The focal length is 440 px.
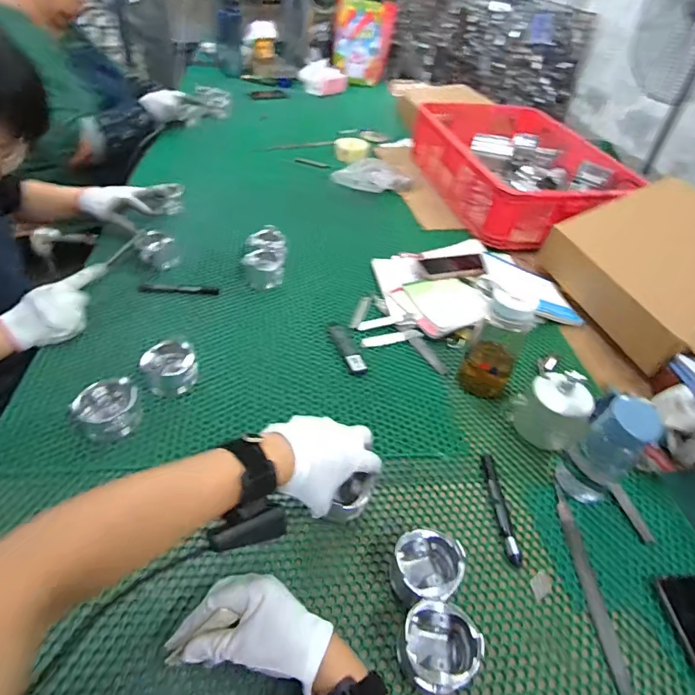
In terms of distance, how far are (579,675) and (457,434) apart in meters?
0.295

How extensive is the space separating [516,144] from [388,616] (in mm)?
1166

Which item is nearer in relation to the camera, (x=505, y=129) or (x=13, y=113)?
(x=13, y=113)

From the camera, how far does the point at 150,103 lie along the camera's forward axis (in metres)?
1.258

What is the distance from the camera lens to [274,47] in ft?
6.382

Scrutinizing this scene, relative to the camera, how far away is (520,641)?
0.467m

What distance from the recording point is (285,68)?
1989mm

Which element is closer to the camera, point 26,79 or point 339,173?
point 26,79

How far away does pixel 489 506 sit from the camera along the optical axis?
57.0 centimetres

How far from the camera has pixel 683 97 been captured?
178.8 cm

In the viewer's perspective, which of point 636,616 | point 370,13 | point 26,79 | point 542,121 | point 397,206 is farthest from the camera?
point 370,13

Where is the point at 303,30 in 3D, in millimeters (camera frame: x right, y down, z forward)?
(-194, -1387, 1929)

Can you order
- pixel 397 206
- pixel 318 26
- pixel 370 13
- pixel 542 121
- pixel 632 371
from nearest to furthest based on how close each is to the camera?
pixel 632 371 → pixel 397 206 → pixel 542 121 → pixel 370 13 → pixel 318 26

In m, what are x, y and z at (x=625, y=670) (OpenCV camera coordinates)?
(0.286, 0.333, 0.454)

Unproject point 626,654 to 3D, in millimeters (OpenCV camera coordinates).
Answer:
(295, 325, 466)

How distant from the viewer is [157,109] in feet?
4.199

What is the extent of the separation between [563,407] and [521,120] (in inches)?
42.37

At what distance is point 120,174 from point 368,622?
126.4cm

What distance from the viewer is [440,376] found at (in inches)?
28.32

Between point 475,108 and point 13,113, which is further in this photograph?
point 475,108

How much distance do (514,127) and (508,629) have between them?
1347mm

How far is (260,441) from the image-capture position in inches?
15.91

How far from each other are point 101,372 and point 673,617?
0.789 meters
